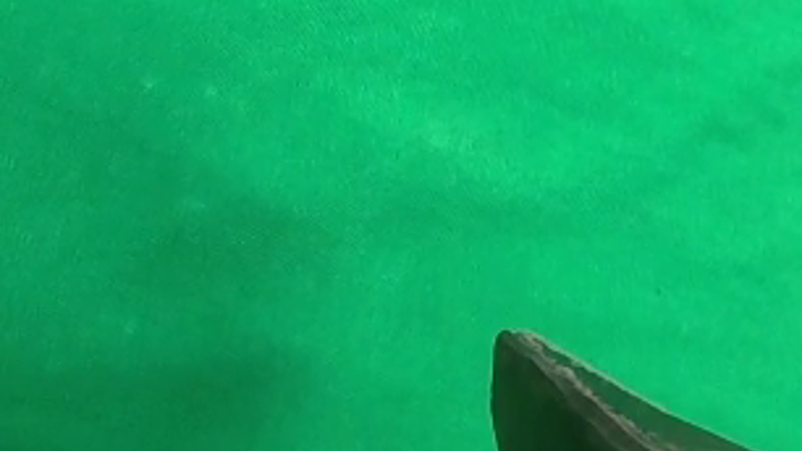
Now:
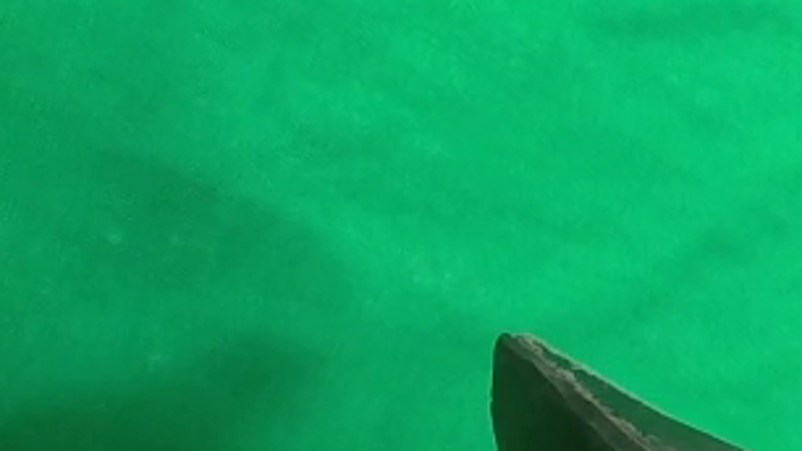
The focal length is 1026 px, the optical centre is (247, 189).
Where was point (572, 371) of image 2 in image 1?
on the gripper
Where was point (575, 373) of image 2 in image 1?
on the gripper
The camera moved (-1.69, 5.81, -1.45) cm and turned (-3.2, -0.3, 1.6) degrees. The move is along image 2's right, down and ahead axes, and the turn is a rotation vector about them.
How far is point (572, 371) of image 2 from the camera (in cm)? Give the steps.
Same point in image 1: it moves with the camera, so can't triangulate
Depth by eye ≈ 12.5 cm
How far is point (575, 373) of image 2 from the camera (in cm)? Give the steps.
Same point in image 1: it moves with the camera, so can't triangulate
Depth by eye ≈ 12.4 cm
